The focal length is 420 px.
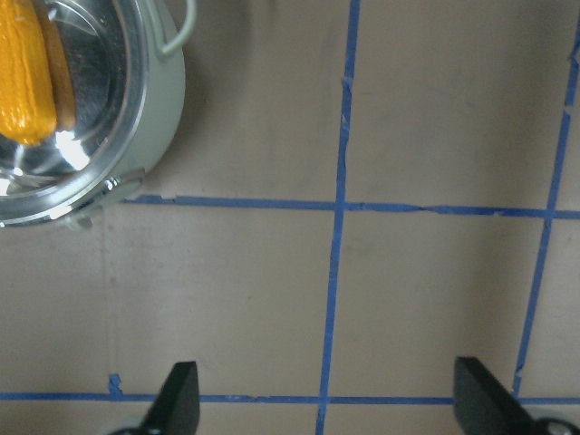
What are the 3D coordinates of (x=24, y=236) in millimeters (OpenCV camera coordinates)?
(-286, 23, 441)

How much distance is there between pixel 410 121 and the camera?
0.44 metres

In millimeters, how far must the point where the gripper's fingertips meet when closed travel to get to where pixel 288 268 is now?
304

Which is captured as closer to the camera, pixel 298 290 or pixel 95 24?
pixel 95 24

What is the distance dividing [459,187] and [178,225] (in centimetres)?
30.6

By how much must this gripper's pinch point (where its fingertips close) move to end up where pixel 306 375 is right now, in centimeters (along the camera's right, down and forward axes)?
(0.2, 12.9, 33.1)

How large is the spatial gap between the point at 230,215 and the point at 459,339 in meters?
0.30

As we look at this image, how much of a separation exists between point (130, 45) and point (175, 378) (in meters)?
0.24

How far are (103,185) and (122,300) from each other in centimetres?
19.1

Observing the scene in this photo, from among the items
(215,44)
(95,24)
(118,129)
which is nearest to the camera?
(118,129)

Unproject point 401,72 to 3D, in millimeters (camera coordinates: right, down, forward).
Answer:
(107, -144, 426)

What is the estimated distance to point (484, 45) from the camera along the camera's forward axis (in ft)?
1.39

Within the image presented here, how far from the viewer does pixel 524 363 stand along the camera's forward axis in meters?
0.50

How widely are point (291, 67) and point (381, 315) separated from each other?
0.29 meters

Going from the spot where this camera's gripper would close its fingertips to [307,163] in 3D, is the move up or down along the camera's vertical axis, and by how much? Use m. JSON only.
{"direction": "up", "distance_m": 0.114}

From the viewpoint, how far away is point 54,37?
357 millimetres

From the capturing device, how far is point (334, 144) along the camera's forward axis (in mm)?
437

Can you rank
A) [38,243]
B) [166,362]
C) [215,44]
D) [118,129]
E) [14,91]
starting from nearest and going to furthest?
1. [118,129]
2. [14,91]
3. [215,44]
4. [38,243]
5. [166,362]

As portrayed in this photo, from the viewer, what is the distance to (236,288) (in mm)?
464

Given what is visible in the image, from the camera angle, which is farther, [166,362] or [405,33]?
[166,362]

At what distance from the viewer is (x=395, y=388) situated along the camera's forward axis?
1.640 feet

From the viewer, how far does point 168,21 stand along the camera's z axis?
31.6 centimetres

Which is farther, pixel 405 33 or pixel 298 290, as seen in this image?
pixel 298 290

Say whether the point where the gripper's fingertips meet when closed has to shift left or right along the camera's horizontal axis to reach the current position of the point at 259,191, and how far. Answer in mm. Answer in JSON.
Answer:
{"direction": "left", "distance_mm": 49}

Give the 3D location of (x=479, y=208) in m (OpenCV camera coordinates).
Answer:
(0.202, -0.006, 0.459)

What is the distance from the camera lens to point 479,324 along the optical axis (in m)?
0.49

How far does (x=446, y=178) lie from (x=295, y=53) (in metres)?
0.20
